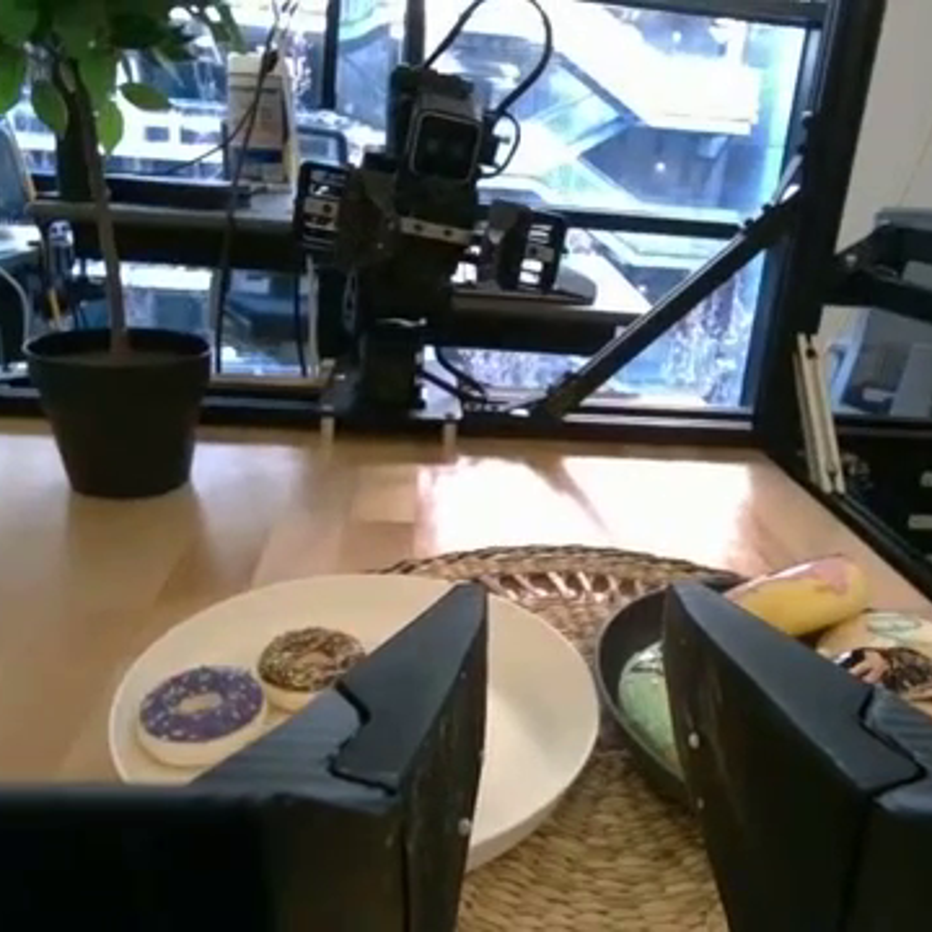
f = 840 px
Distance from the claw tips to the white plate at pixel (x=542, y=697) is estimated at 25.5 centimeters.
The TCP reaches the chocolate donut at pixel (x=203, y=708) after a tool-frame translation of 12.5 centimeters to the left, 13.3 centimeters down and 16.8 centimeters forward.
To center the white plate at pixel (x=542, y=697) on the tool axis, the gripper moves 0.4 centimeters to the right and 15.3 centimeters down.
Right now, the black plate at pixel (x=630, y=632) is 28.1 centimeters from the gripper tips.
